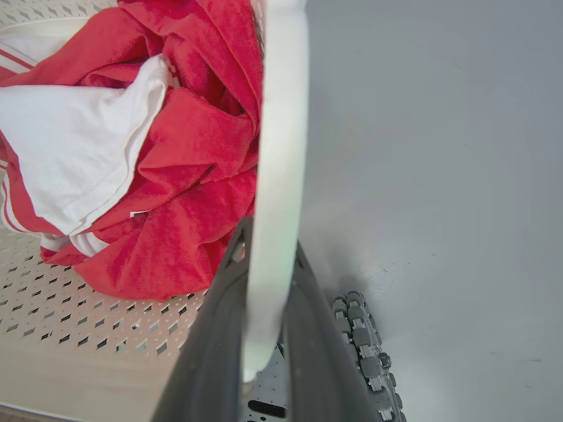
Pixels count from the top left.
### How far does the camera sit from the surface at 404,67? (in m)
roughly 0.392 metres

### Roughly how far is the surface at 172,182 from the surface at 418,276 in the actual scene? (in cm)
roughly 41.1 centimetres

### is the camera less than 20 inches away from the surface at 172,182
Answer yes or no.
yes

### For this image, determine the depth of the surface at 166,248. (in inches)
roughly 7.5 inches

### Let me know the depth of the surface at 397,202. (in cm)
roughly 43.6 centimetres

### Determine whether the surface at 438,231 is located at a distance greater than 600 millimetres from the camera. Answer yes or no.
no

